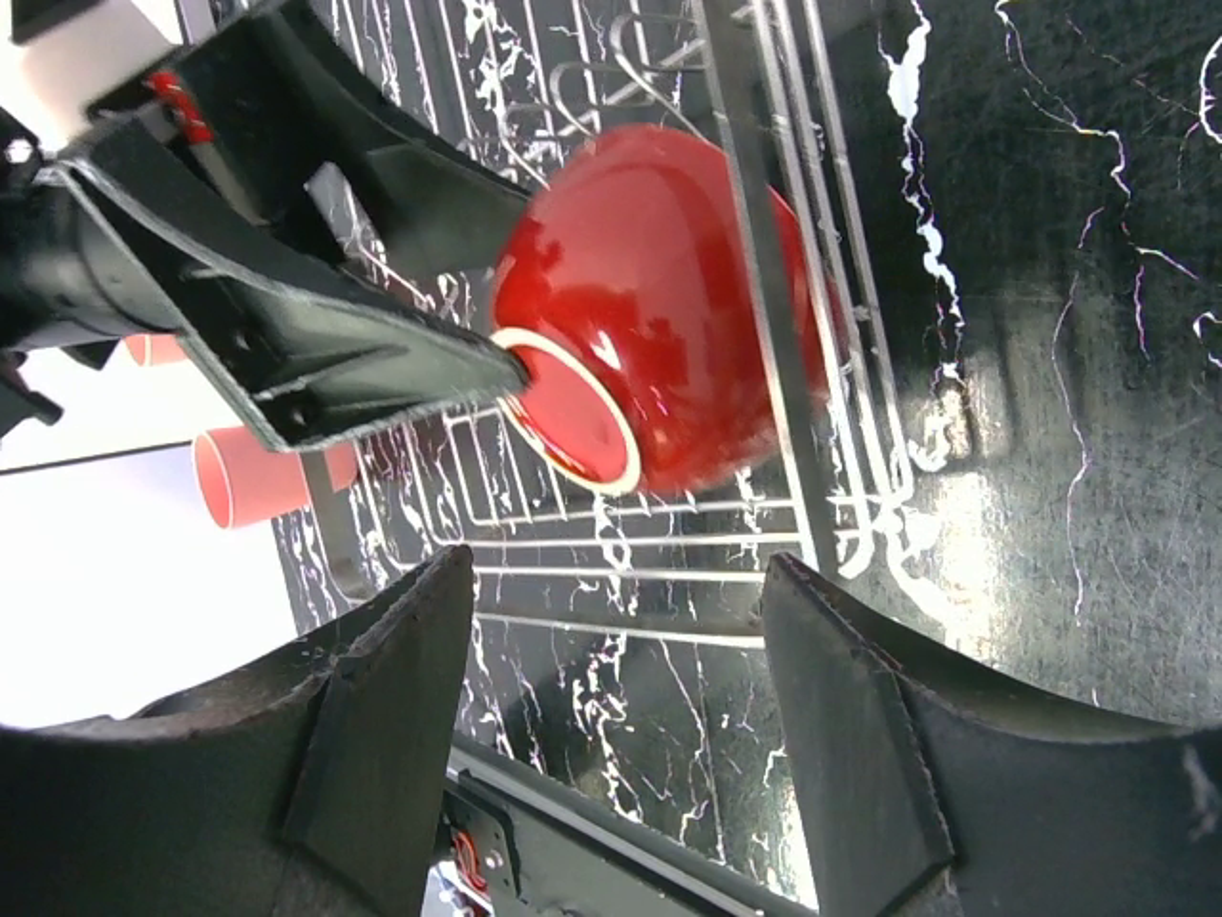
Find the distance between the salmon-pink cup at (252, 486) and the glossy red bowl at (621, 297). [centimeters]
Approx. 43.7 cm
will need to grip the glossy red bowl at (621, 297), how wide is it
[centimeters]
Approx. 7.4 cm
From end to end, how long is the glossy red bowl at (621, 297) (centimeters)?
Approx. 10.4 cm
What's the distance from my viewpoint to the glossy red bowl at (621, 297) (centimeters)?
Approx. 19.7 cm
